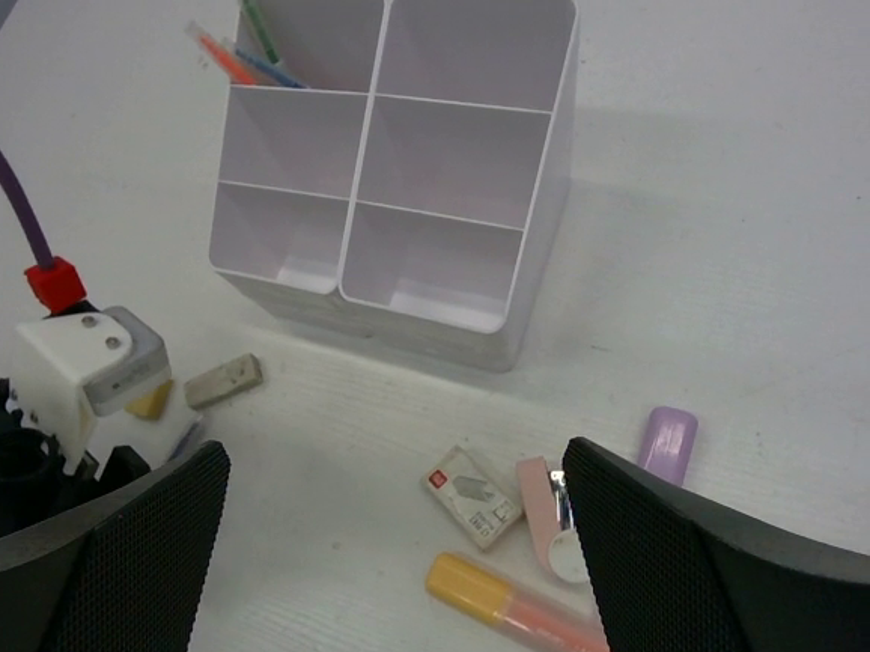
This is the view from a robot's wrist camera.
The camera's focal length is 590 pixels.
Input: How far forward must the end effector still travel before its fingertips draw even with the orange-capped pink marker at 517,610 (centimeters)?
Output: Around 1.6 cm forward.
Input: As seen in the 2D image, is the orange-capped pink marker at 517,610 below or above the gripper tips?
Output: In the 2D image, the orange-capped pink marker at 517,610 is below the gripper tips.
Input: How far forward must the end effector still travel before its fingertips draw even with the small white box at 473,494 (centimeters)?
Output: Around 7.3 cm forward.
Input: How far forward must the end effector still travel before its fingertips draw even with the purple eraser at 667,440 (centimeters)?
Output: Around 8.5 cm forward.
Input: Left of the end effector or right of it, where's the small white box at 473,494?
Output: I'm going with right.
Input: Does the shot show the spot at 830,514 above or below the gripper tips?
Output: In the shot, the spot at 830,514 is below the gripper tips.
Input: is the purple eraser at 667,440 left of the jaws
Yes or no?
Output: No.
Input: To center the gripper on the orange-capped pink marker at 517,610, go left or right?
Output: Right!
